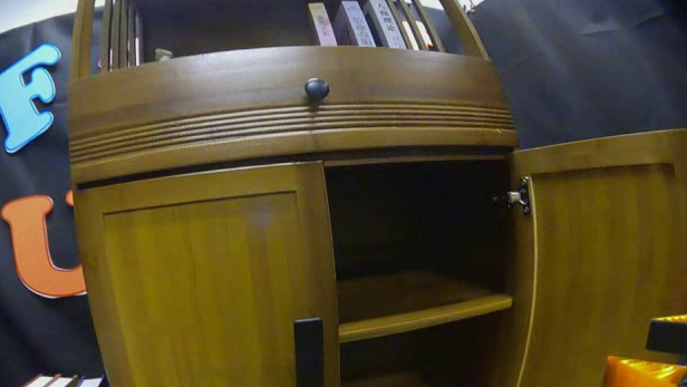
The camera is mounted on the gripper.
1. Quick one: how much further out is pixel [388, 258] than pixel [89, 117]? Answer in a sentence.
The front-to-back separation from pixel [89, 117] back to pixel [388, 258] is 43 cm.
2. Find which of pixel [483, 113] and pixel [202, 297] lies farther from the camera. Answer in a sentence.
Seen from the camera, of pixel [483, 113] and pixel [202, 297] the further one is pixel [483, 113].
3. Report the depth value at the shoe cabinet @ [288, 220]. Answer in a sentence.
Along the camera's viewing axis, the shoe cabinet @ [288, 220] is 35 cm out.
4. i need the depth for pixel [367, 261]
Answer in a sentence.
The camera depth at pixel [367, 261] is 72 cm.
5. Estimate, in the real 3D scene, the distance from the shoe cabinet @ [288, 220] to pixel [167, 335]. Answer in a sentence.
In the real scene, the shoe cabinet @ [288, 220] and pixel [167, 335] are separated by 19 cm, point to point.
